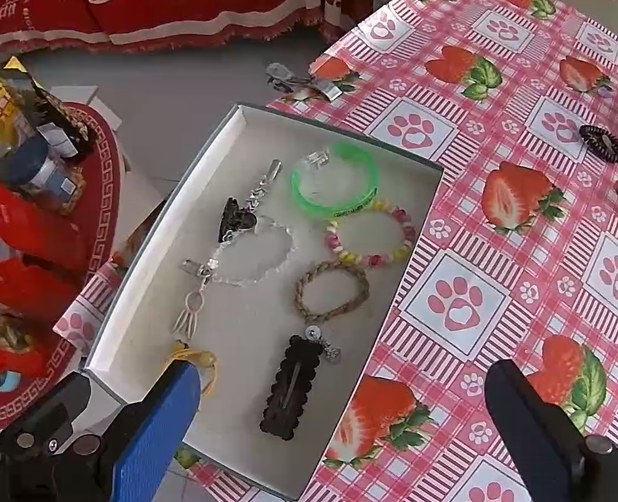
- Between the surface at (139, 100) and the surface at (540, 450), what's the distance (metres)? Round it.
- 1.41 m
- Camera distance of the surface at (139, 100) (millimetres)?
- 1178 mm
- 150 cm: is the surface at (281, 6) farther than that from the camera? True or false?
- false
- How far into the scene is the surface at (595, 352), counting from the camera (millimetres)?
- 262 mm
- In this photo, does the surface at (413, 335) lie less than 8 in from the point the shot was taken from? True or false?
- false
